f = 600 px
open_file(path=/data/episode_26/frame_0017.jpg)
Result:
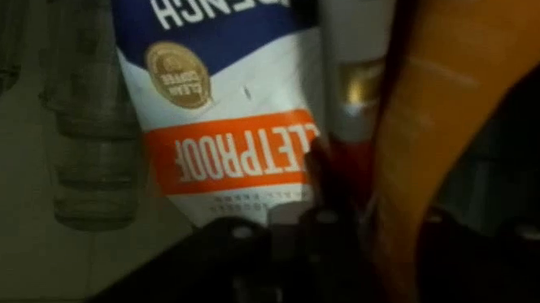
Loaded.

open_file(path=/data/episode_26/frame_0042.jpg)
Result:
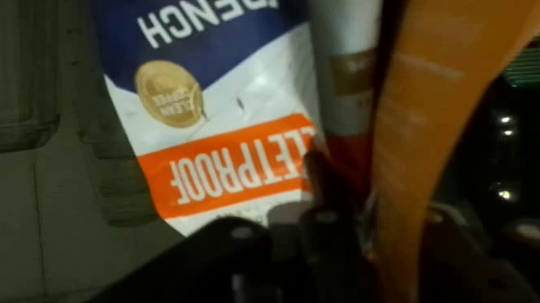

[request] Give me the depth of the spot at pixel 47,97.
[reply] The depth of the spot at pixel 47,97 is 15.5 inches.
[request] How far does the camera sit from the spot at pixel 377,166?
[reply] Seen from the camera, the spot at pixel 377,166 lies at a depth of 5.6 inches.
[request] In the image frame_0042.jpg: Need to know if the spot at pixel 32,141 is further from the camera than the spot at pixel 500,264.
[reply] yes
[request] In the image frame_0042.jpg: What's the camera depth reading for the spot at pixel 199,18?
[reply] The image puts the spot at pixel 199,18 at a depth of 6.2 inches.
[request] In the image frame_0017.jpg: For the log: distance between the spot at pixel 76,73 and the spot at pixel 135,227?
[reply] The estimated distance from the spot at pixel 135,227 to the spot at pixel 76,73 is 5.3 inches.
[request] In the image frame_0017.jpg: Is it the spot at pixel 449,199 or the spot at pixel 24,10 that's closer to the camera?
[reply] Between the spot at pixel 24,10 and the spot at pixel 449,199, the nearer to the camera turns out to be the spot at pixel 24,10.
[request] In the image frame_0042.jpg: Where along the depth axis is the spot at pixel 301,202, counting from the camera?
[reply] The spot at pixel 301,202 appears at a camera distance of 6.5 inches.
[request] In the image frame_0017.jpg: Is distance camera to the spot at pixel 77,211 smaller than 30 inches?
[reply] yes
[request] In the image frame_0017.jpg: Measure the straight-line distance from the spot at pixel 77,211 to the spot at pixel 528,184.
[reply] From the spot at pixel 77,211 to the spot at pixel 528,184 it is 10.1 inches.
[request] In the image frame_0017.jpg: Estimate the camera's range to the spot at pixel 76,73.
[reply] The image puts the spot at pixel 76,73 at a depth of 12.7 inches.
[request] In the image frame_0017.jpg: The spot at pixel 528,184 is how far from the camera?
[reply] The spot at pixel 528,184 has a depth from the camera of 13.6 inches.
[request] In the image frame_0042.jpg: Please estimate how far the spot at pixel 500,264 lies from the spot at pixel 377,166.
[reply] The straight-line distance between the spot at pixel 500,264 and the spot at pixel 377,166 is 1.6 inches.
